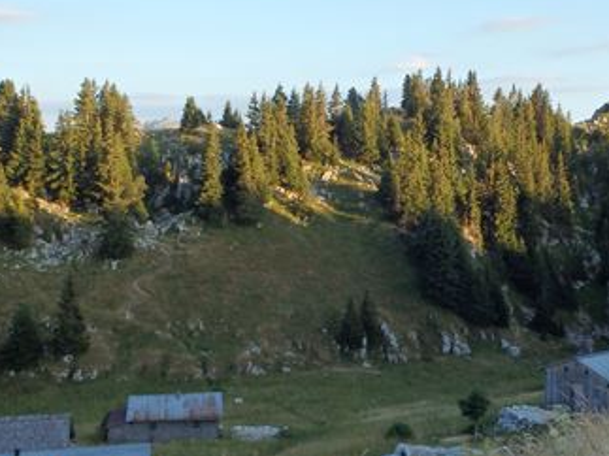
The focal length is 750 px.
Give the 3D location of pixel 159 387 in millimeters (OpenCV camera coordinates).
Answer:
(-11827, 13099, 64533)

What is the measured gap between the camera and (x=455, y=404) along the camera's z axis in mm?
57621

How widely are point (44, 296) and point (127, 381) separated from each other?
12.2 m

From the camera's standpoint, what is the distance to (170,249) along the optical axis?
81.8 metres

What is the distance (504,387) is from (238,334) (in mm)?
25160

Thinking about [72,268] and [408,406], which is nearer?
[408,406]

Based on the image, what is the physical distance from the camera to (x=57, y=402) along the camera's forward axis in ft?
199

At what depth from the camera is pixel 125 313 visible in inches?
2800

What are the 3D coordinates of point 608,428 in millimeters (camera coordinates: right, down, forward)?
(3627, 2398, 8812)

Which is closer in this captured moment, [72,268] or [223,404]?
[223,404]

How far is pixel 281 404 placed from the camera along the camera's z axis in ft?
198

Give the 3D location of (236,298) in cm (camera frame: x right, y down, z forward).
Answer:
(-663, 702, 7681)

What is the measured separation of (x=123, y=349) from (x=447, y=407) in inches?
1144

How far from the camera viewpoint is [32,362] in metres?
63.2

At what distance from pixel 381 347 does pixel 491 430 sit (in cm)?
3700

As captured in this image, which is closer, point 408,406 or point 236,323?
point 408,406

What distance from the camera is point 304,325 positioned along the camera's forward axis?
75.8m

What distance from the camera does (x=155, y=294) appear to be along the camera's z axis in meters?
74.7

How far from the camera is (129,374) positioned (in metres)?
65.3

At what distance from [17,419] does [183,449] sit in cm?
987

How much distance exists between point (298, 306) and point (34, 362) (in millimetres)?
25719
